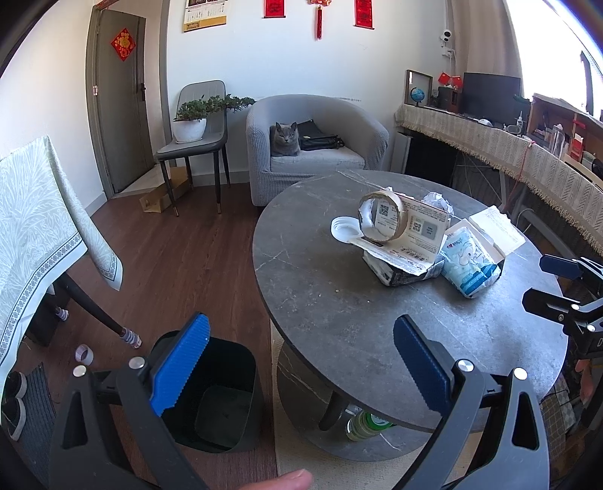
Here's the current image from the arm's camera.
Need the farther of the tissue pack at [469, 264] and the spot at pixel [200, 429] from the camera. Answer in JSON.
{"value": "spot at pixel [200, 429]"}
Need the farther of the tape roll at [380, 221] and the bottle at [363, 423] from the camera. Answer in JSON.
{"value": "bottle"}
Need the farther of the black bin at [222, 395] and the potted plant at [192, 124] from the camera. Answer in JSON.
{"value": "potted plant"}
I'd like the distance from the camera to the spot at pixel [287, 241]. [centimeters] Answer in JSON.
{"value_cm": 25.0}
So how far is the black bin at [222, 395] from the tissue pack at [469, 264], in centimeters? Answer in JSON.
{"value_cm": 65.9}
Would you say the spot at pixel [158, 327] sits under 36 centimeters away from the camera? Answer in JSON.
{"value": false}
